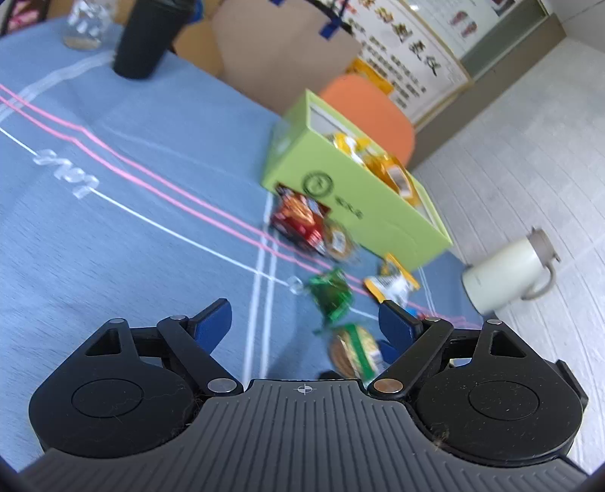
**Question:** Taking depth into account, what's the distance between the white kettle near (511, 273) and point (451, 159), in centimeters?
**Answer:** 65.9 cm

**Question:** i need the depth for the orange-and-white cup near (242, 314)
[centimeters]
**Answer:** orange-and-white cup not visible

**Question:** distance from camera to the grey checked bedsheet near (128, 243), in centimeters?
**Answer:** grey checked bedsheet not visible

